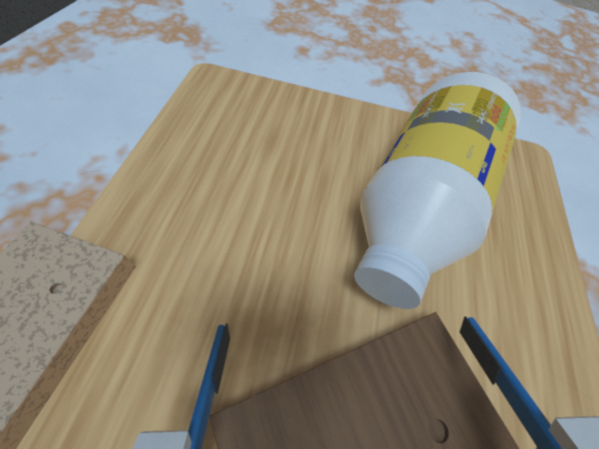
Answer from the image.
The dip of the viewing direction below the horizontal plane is 60°.
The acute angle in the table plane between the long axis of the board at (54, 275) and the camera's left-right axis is 72°.
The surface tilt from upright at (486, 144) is 72°.
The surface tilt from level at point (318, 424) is 0°.
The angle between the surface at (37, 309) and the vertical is 90°.
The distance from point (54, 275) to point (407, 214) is 6.3 inches.
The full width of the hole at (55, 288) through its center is 0.2 inches.
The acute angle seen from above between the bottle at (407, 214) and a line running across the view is 59°.
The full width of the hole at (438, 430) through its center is 0.3 inches.
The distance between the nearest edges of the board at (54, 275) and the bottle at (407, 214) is 4.3 inches.
